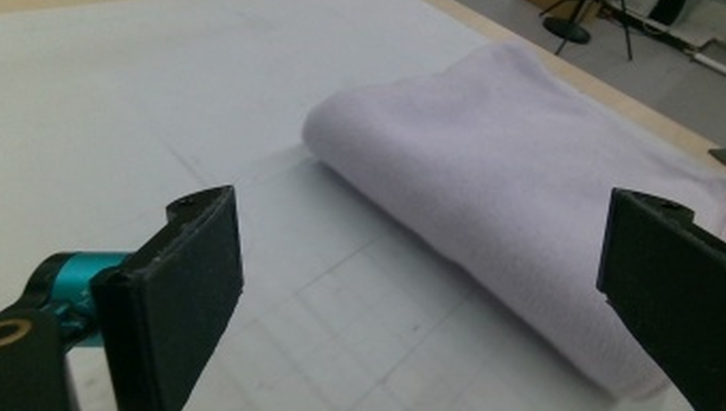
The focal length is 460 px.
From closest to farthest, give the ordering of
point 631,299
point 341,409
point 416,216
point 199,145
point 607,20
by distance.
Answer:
point 631,299, point 341,409, point 416,216, point 199,145, point 607,20

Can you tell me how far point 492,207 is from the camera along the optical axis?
18.9cm

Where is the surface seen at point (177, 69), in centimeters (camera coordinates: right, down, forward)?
(-11.3, -8.3, 28.2)

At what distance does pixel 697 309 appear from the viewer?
70mm

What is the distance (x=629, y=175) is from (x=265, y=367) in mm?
207

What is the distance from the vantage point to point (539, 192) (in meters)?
0.200

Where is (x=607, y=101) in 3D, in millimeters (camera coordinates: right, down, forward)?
(235, -100, 432)

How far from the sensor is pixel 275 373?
164 mm

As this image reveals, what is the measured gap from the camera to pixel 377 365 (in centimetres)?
17.5

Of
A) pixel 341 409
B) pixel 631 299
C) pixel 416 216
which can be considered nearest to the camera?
pixel 631 299

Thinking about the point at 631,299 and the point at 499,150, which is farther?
the point at 499,150

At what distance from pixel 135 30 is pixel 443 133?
0.219 metres

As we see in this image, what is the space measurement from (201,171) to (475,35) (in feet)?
1.045

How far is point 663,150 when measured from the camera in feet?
1.162

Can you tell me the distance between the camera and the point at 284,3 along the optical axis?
1.269 ft

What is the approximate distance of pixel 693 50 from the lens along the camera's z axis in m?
2.704

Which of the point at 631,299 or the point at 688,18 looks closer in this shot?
the point at 631,299

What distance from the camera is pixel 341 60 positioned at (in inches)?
13.28

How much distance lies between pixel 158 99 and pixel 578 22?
2.807 m

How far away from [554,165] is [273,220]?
0.458ft

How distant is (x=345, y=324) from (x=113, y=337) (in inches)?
5.00

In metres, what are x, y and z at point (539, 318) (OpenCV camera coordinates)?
(0.070, 0.045, 0.182)

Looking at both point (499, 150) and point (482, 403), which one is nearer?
point (482, 403)
